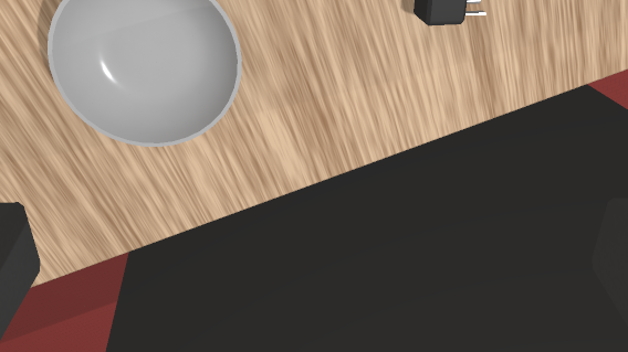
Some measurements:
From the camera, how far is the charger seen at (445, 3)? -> 38.1 cm
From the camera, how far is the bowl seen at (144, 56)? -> 39.8 cm
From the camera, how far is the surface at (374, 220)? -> 98.7 cm
